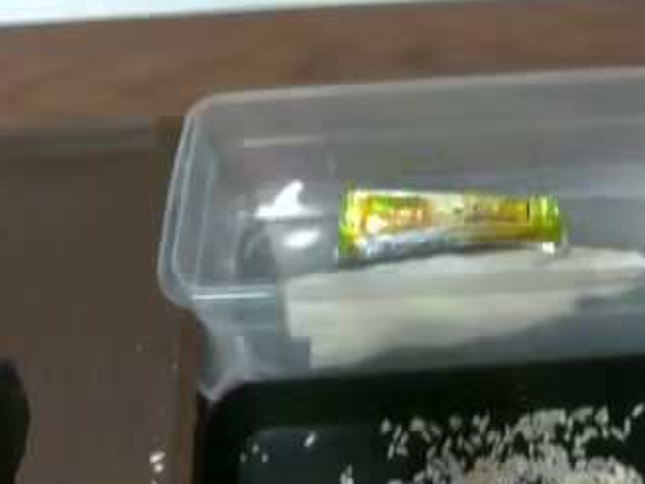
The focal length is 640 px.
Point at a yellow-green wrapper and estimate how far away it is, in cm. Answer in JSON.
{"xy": [398, 225], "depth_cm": 38.0}
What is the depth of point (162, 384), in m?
0.34
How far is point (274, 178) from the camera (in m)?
0.39
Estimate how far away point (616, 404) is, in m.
0.33
